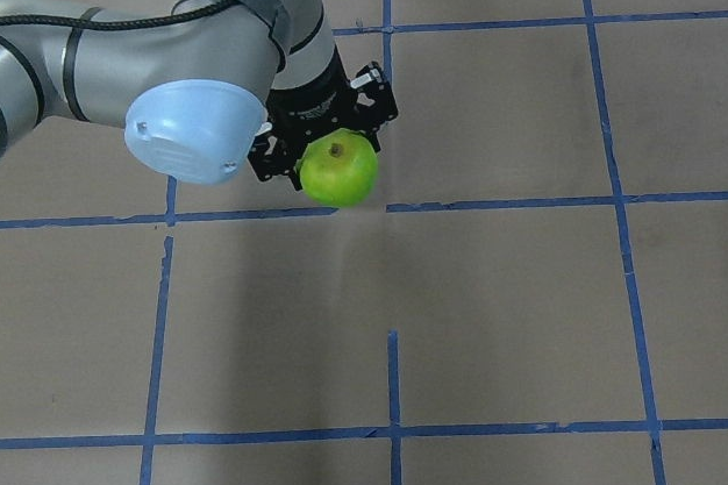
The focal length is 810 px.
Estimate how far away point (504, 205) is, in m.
0.878
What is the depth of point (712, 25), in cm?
95.4
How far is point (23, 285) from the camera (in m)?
0.869
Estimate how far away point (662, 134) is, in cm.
90.3
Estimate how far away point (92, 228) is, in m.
0.897
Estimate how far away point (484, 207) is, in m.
0.877
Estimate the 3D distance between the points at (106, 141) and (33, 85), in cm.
46.1
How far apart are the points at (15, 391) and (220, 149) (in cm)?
48.8
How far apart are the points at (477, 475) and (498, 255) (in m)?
0.226
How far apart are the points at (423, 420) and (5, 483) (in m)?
0.409
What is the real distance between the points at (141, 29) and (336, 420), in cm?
44.4
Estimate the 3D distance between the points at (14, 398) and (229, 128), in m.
0.494
